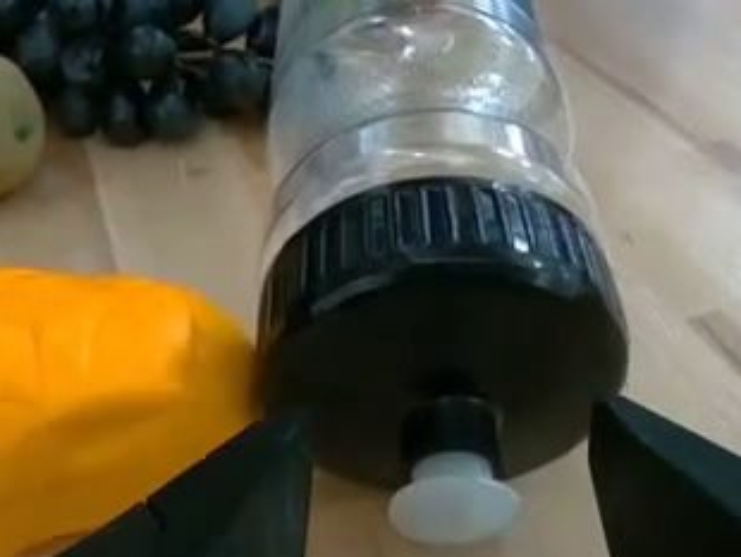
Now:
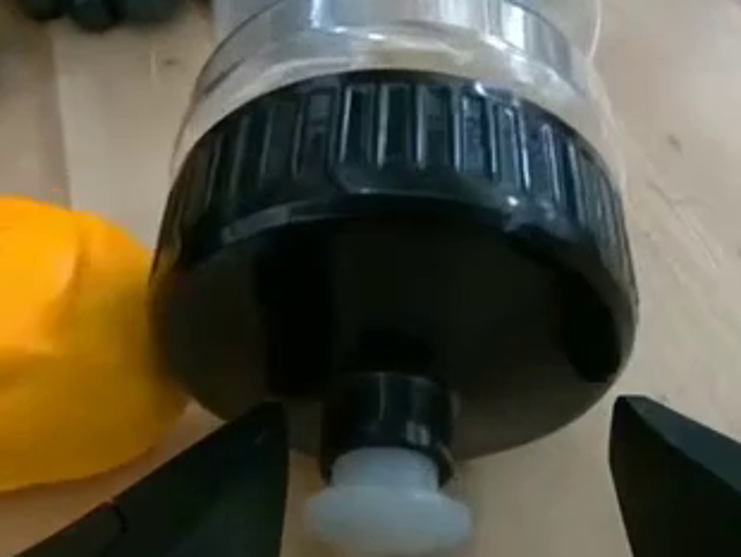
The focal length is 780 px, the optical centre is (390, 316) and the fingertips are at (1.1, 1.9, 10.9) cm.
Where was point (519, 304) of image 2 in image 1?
[545, 342]
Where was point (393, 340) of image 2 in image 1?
[453, 373]
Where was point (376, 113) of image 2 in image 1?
[420, 208]
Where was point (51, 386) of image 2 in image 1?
[179, 420]
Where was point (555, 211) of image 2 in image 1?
[568, 271]
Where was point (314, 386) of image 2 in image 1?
[391, 411]
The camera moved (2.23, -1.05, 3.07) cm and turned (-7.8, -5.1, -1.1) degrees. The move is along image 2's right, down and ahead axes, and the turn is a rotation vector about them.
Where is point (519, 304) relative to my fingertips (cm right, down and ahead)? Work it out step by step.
Match in image 1: (545, 342)
Lens distortion: small
Corrected for the turn = (545, 342) rotated by (7.8, 5.1, 1.1) degrees = (620, 239)
Shift in x = 620 − 519 = 101 px
Pixels from centre = 620 − 390 = 230 px
Depth = (focal length × move right − pixels from centre × move ahead) / shift = (780 × 2.23 − 230 × 3.07) / 101 = (1739.4 − 706.1) / 101 = 1033.3 / 101 = 10.2 cm
Right of the camera = (x − centre x) × depth / focal length = (519 − 390) × 10.2 / 780 = 1.7 cm
Down from the camera = (y − centre y) × depth / focal length = (304 − 316) × 10.2 / 780 = -0.2 cm
Offset = (right, down, depth) − fingertips = (1.7, -0.2, 10.2) − (1.1, 1.9, 10.9) = (0.6, -2.1, -0.7) cm
Would the fingertips close on that exact spot? no
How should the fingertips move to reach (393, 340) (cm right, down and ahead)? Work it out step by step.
Match in image 1: (453, 373)
Lens distortion: small
Corrected for the turn = (453, 373) rotated by (7.8, 5.1, 1.1) degrees = (524, 269)
Shift in x = 524 − 393 = 131 px
Pixels from centre = 524 − 390 = 134 px
Depth = (focal length × move right − pixels from centre × move ahead) / shift = (780 × 2.23 − 134 × 3.07) / 131 = (1739.4 − 411.38) / 131 = 1328.02 / 131 = 10.1 cm
Right of the camera = (x − centre x) × depth / focal length = (393 − 390) × 10.1 / 780 = 0.0 cm
Down from the camera = (y − centre y) × depth / focal length = (340 − 316) × 10.1 / 780 = 0.3 cm
Offset = (right, down, depth) − fingertips = (0.0, 0.3, 10.1) − (1.1, 1.9, 10.9) = (-1.1, -1.6, -0.8) cm
Would the fingertips close on that exact spot? maybe
